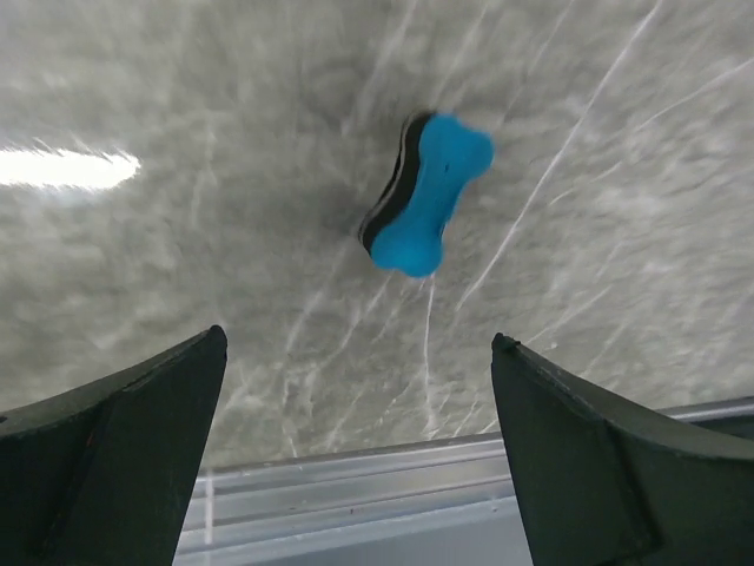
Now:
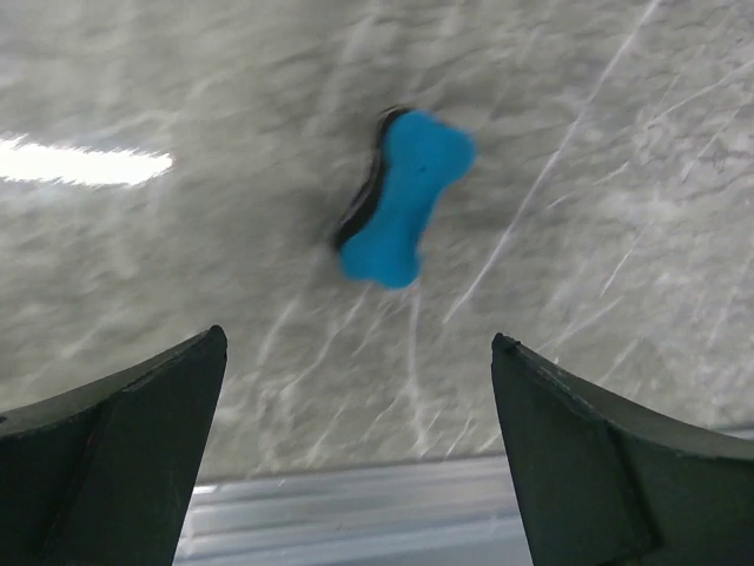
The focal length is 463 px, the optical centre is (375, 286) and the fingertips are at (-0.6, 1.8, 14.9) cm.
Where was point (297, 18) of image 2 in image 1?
[338, 27]
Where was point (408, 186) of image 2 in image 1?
[434, 183]
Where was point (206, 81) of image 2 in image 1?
[253, 84]
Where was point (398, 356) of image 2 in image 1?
[413, 343]
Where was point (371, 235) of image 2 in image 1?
[399, 228]
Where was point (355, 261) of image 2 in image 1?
[382, 252]
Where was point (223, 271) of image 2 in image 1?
[257, 263]
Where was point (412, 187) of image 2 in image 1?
[438, 183]
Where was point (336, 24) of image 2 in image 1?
[374, 33]
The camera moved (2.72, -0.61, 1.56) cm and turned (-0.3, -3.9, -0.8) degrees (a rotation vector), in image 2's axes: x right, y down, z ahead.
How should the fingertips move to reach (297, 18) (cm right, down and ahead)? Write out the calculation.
Match in image 1: (338, 27)
Lens distortion: small
Corrected for the turn = (338, 27) rotated by (0.3, 3.9, 0.8) degrees = (373, 24)
Parallax in x = 373 - 297 = 76 px
Pixels from centre = 373 - 375 = -2 px
Depth = (focal length · move right - pixels from centre · move ahead) / parallax = (463 · 2.72 - (-2) · 1.56) / 76 = (1259.36 - (-3.12)) / 76 = 1262.48 / 76 = 16.6 cm
Right of the camera = (x - centre x) · depth / focal length = (297 - 375) · 16.6 / 463 = -2.8 cm
Down from the camera = (y - centre y) · depth / focal length = (18 - 286) · 16.6 / 463 = -9.6 cm
Offset = (right, down, depth) - fingertips = (-2.8, -9.6, 16.6) - (-0.6, 1.8, 14.9) = (-2.2, -11.4, 1.7) cm
Between the fingers? no
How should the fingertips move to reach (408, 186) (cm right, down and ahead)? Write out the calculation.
Match in image 1: (434, 183)
Lens distortion: small
Corrected for the turn = (434, 183) rotated by (0.3, 3.9, 0.8) degrees = (468, 180)
Parallax in x = 468 - 408 = 60 px
Pixels from centre = 468 - 375 = 93 px
Depth = (focal length · move right - pixels from centre · move ahead) / parallax = (463 · 2.72 - 93 · 1.56) / 60 = (1259.36 - 145.08) / 60 = 1114.28 / 60 = 18.6 cm
Right of the camera = (x - centre x) · depth / focal length = (408 - 375) · 18.6 / 463 = 1.3 cm
Down from the camera = (y - centre y) · depth / focal length = (186 - 286) · 18.6 / 463 = -4.0 cm
Offset = (right, down, depth) - fingertips = (1.3, -4.0, 18.6) - (-0.6, 1.8, 14.9) = (1.9, -5.8, 3.7) cm
Between the fingers? no
